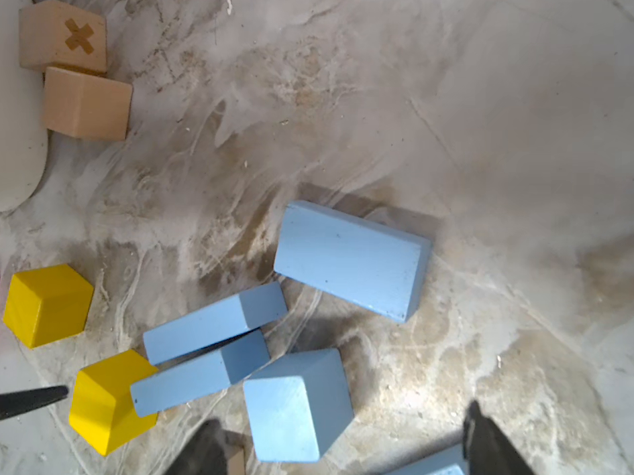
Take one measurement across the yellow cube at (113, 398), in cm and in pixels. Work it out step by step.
Real size ≈ 4.1 cm
Edges: (93, 364), (136, 435)
Apparent size = √((136 − 93)² + (435 − 364)²) = 83 px
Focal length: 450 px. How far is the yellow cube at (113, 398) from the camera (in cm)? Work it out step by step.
Depth = focal length × real size / apparent size = 450 × 4.1 / 83 = 22.2 cm
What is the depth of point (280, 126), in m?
0.206
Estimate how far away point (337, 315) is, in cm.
19.5
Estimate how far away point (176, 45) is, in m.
0.233
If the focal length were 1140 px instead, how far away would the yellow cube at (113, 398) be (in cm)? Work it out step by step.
Depth = focal length × real size / apparent size = 1140 × 4.1 / 83 = 56.3 cm
